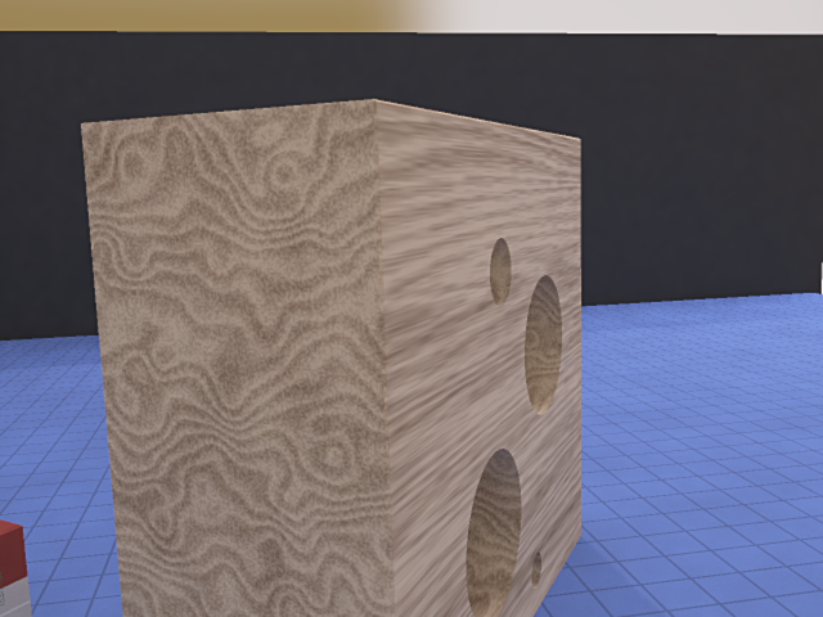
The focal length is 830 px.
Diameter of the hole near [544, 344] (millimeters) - 44 millimeters
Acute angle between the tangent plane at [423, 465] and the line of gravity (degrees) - 0°
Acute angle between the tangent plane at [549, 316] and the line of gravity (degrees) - 15°
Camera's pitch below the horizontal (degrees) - 8°
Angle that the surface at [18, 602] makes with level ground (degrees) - 90°
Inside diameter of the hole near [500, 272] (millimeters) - 18 millimeters
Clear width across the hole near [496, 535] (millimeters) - 46 millimeters
